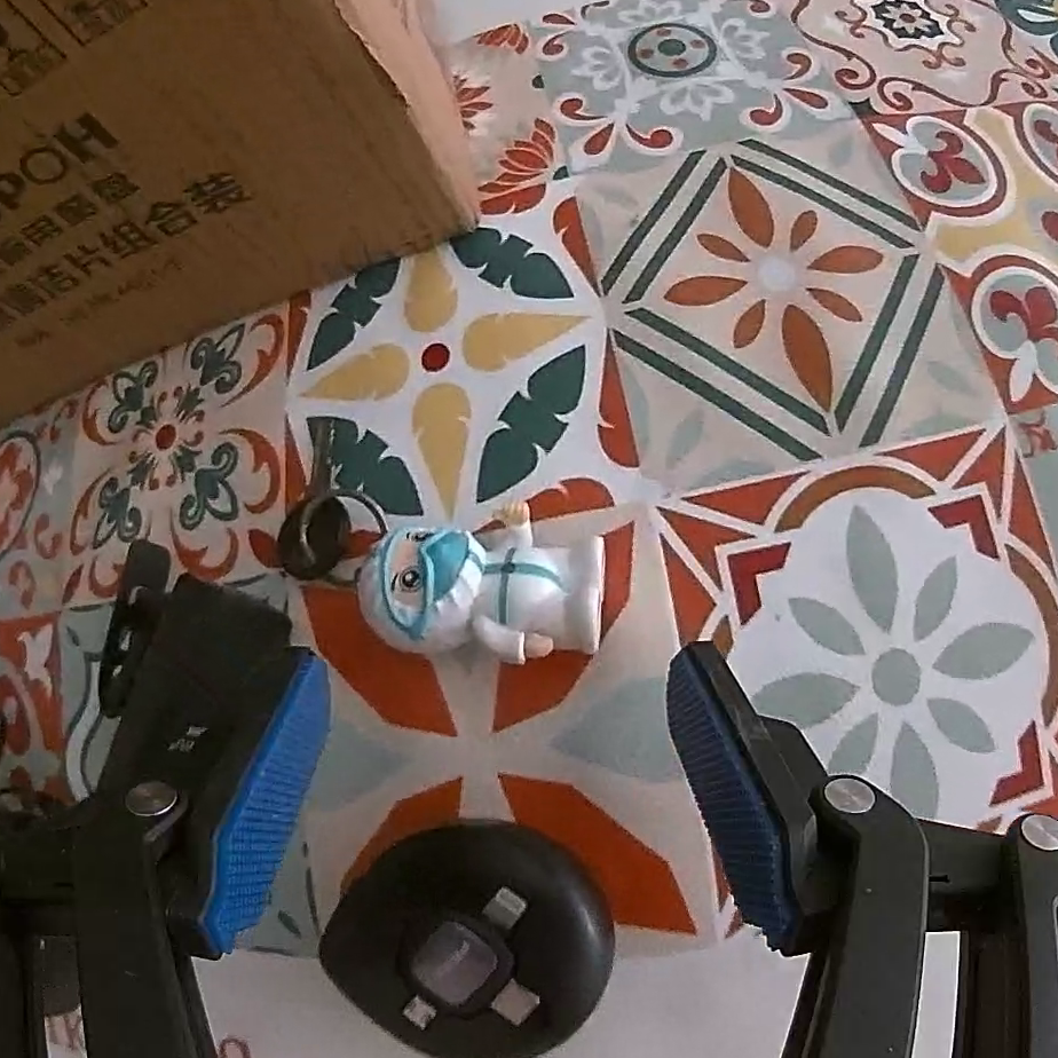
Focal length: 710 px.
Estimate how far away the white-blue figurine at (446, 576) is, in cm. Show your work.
Actual span: about 4.9 cm
Edges: (360, 570), (602, 589)
Span in the image = sqrt((602 - 360)^2 + (589 - 570)^2) = 243 px
Distance = focal length * actual span / span in the image = 710 * 4.9 / 243 = 14.3 cm
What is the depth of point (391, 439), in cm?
18.1
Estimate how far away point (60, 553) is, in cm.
20.7
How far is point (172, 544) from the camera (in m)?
0.192
